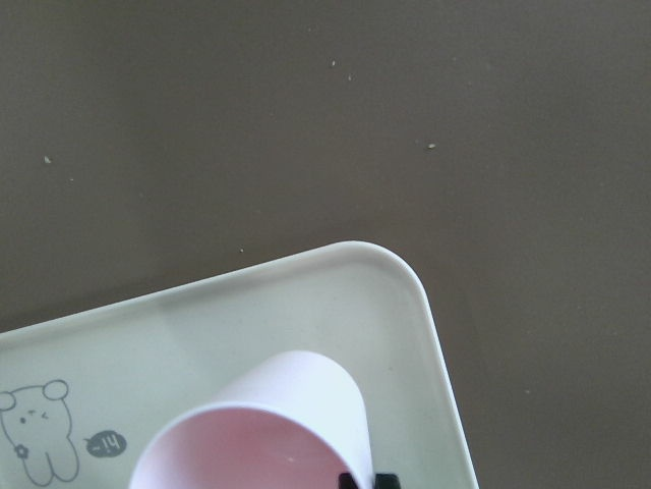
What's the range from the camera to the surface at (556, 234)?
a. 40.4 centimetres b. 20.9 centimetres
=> b
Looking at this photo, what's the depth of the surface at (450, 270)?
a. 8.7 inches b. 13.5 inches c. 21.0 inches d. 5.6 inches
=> a
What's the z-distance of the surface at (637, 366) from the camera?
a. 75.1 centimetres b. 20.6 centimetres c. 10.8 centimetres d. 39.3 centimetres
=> b
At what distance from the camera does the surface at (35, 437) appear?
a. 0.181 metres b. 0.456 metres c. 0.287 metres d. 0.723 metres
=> c
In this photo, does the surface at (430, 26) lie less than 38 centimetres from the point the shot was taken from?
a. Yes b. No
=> a
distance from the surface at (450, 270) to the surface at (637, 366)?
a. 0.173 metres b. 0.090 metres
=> b
